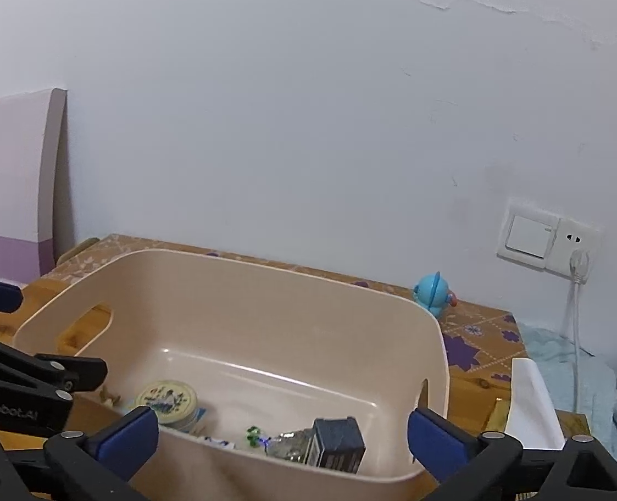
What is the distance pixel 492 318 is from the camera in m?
0.585

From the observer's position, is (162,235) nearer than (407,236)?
No

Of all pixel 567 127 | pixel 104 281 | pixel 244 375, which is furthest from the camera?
pixel 567 127

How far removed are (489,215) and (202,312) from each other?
437 millimetres

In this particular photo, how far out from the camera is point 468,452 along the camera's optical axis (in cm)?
9.1

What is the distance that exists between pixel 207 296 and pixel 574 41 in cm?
61.5

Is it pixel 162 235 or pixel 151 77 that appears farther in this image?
pixel 162 235

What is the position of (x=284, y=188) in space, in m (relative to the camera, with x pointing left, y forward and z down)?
(0.036, 0.636, -0.097)

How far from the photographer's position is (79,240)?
0.758 meters

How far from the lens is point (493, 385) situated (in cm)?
43.4

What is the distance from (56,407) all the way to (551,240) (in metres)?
0.650

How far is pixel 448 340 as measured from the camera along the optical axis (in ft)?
1.695

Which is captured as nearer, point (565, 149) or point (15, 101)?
point (565, 149)

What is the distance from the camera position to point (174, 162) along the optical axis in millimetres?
659

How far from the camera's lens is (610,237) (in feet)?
1.758

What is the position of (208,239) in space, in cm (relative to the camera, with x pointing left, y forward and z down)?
(17.2, 69.6, -2.1)

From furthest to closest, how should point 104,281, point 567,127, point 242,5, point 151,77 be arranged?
point 151,77, point 242,5, point 567,127, point 104,281

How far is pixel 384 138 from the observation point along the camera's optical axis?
0.578 meters

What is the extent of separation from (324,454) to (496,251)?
1.654 ft

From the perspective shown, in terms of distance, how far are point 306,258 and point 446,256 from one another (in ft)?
0.735

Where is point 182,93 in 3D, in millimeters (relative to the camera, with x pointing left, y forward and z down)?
(199, 613, -263)

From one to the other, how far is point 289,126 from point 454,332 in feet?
1.250

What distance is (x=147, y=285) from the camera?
1.292 feet
